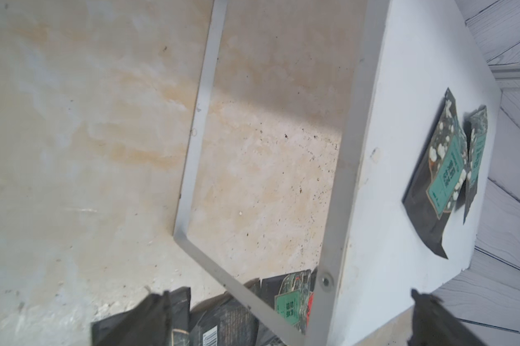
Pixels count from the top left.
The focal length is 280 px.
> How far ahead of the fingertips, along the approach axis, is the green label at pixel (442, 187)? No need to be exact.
4 inches
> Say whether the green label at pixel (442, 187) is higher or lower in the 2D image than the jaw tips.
higher
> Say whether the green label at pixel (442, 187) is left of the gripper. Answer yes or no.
no
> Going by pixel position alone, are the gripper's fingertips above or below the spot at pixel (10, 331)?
above
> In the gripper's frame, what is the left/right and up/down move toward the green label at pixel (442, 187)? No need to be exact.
right by 4 inches; down by 1 inch
